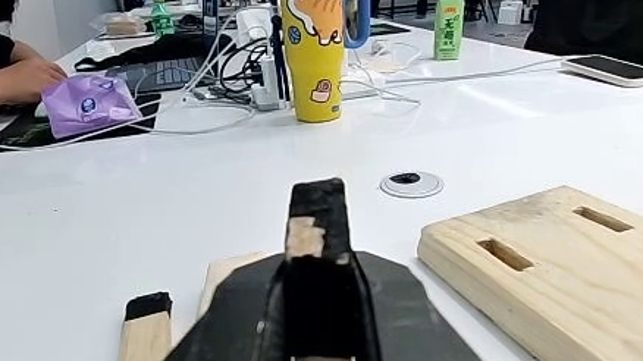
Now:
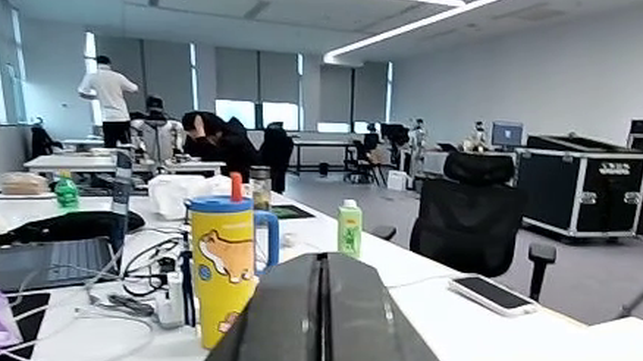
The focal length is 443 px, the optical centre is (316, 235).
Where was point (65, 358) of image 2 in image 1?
[181, 127]
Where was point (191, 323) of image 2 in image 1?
[285, 96]
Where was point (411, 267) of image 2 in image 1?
[518, 59]
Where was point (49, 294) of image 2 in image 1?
[159, 94]
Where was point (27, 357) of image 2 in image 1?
[150, 127]
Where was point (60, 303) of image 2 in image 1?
[170, 99]
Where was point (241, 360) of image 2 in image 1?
on the gripper
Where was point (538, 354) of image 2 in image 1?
out of view
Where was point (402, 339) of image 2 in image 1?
on the gripper
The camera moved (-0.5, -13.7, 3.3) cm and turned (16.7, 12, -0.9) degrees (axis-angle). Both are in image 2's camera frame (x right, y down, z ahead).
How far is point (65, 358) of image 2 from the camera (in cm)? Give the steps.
Same point in image 1: (181, 127)
Lens distortion: small
Without the rotation = (181, 127) rotated by (-16.7, -12, 0.9) degrees = (77, 252)
Parallax in y = 252 − 358 = -106 px
Pixels from centre = 252 − 235 = 17 px
Depth = (focal length × move down − pixels from centre × move ahead) / parallax = (443 × (-13.7) − 17 × 3.3) / (-106) = (-6069.1 − 56.1) / (-106) = -6125.2 / (-106) = 57.8 cm
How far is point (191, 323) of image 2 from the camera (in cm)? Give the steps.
Same point in image 1: (285, 96)
Lens distortion: small
Without the rotation = (285, 96) rotated by (-16.7, -12, 0.9) degrees = (193, 226)
Parallax in y = 226 − 323 = -97 px
Pixels from centre = 226 − 235 = -9 px
Depth = (focal length × move down − pixels from centre × move ahead) / parallax = (443 × (-13.7) − (-9) × 3.3) / (-97) = (-6069.1 − (-29.7)) / (-97) = -6039.4 / (-97) = 62.3 cm
